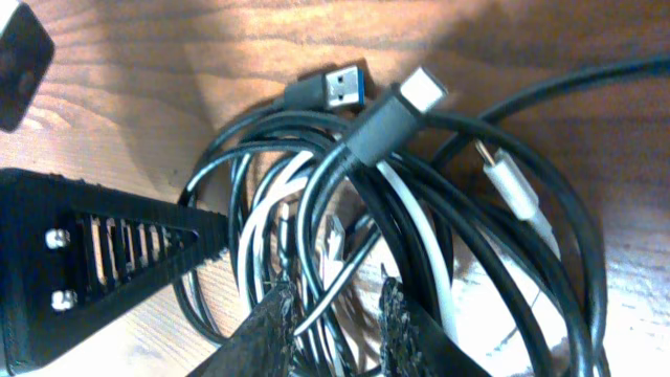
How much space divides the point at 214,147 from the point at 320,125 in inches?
2.75

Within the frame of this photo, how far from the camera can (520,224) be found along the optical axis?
0.304 feet

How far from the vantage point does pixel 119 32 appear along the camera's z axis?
190 millimetres

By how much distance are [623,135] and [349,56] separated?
0.257ft

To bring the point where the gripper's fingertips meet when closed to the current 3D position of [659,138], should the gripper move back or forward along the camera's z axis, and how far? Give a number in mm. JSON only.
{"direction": "back", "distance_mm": 19}

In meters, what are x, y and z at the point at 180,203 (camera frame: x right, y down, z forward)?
(-0.078, 0.009, 0.176)

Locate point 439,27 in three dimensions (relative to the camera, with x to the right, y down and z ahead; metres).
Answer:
(0.030, -0.045, 0.096)

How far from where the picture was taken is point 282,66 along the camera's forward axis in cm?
13.1

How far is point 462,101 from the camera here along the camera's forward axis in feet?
0.319

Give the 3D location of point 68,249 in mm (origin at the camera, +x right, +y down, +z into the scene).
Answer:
(-90, 21, 115)

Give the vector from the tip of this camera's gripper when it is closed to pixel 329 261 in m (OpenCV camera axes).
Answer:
(-0.001, -0.007, 0.035)

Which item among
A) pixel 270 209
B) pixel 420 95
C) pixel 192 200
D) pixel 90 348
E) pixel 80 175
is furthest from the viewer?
pixel 90 348

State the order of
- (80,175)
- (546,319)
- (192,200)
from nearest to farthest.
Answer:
1. (546,319)
2. (192,200)
3. (80,175)

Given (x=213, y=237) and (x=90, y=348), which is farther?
(x=90, y=348)

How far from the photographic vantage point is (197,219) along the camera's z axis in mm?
148

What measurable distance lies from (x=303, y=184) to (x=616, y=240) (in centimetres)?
9.3

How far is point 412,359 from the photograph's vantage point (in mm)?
69

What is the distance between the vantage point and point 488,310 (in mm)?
108

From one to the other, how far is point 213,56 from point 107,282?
0.102 meters

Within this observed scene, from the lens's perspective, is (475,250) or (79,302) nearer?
(475,250)

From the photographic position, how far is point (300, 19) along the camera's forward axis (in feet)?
0.396

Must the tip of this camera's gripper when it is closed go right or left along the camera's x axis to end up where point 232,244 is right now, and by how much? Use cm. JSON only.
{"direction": "left", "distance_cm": 4.5}

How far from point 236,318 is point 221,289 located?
0.062 ft

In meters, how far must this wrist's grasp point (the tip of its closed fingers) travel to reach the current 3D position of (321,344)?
0.047

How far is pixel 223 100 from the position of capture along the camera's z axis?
154 millimetres

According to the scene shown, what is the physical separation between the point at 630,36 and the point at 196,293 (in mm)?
218

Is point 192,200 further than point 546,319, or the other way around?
point 192,200
